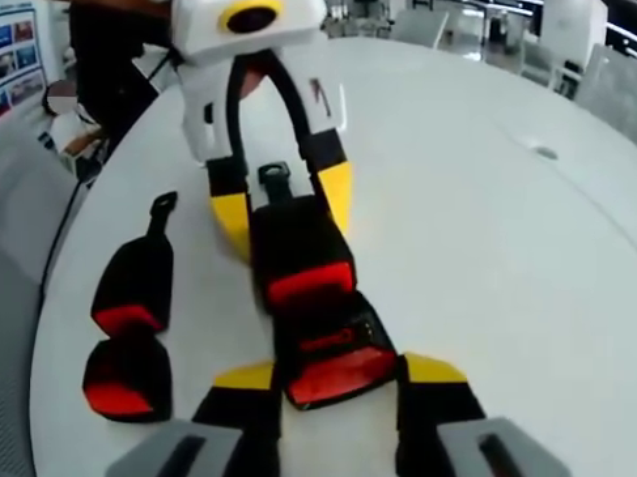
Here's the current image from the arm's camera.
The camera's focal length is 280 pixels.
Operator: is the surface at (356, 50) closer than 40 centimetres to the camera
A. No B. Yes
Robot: A
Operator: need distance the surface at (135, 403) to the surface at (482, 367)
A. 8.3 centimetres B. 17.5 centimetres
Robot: B
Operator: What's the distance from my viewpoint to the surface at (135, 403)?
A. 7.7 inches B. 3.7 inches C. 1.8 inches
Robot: B
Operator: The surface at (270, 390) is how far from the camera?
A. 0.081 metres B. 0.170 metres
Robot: A
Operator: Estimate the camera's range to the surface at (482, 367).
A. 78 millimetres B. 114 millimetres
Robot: B
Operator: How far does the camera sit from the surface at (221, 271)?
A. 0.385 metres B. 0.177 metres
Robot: B
